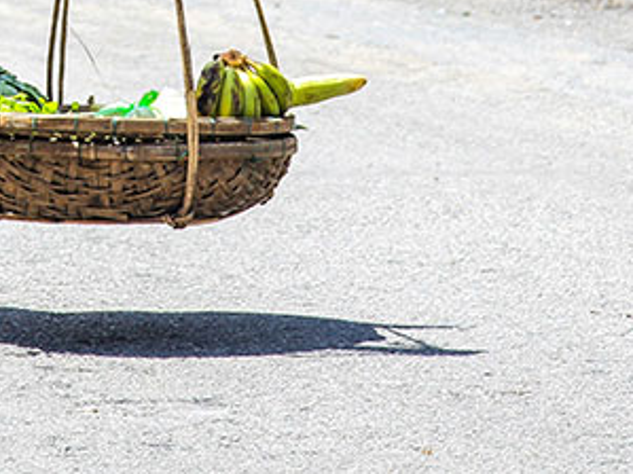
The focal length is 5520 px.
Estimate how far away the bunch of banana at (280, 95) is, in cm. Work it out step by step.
Edge pixels: (196, 81), (363, 87)
True span ≈ 26.1 cm
Span in pixels = √((363 − 196)² + (87 − 81)²) = 167 px
Distance = focal length × true span / span in pixels = 5520 × 26.1 / 167 = 862.7 cm
